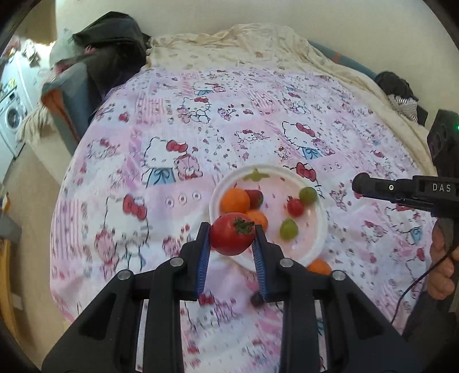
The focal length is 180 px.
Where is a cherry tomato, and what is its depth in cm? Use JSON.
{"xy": [295, 207], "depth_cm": 28.1}
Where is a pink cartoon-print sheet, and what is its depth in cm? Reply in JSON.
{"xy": [166, 135], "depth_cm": 35.6}
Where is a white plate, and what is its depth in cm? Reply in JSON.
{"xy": [283, 183], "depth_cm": 32.3}
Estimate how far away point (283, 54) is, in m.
0.963
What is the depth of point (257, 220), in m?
0.244
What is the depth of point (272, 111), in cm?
46.1
